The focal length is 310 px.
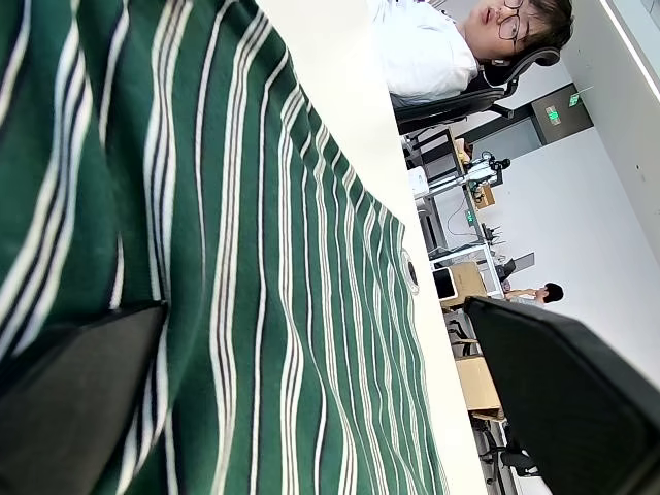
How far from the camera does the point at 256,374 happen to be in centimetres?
11.0

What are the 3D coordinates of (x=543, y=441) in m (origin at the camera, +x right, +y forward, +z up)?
(0.047, 0.067, -0.036)

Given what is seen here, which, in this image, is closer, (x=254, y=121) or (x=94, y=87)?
(x=94, y=87)

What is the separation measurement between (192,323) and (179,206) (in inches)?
1.43

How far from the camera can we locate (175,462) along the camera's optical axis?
3.19 inches

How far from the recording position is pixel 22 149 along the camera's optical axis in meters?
0.068

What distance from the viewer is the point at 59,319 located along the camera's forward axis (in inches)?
2.64

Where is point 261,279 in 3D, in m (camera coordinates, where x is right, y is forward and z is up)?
(-0.026, 0.127, -0.004)

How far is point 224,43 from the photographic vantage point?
0.139m

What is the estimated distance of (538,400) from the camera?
0.068 metres

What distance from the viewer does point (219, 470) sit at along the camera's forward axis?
0.088 m

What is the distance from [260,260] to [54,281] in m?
0.070

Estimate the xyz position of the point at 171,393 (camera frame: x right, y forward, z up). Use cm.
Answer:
(-4.1, 8.4, -3.3)

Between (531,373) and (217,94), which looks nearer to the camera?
(531,373)

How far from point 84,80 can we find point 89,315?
0.062 m

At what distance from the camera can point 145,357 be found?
72 mm

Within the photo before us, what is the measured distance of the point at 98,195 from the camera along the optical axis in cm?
7.8

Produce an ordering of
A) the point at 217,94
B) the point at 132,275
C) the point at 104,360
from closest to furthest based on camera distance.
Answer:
the point at 104,360, the point at 132,275, the point at 217,94

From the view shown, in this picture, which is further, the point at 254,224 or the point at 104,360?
the point at 254,224

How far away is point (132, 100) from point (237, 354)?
84 millimetres

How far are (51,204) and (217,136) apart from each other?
6.8 cm

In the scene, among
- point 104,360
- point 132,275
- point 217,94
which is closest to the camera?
point 104,360
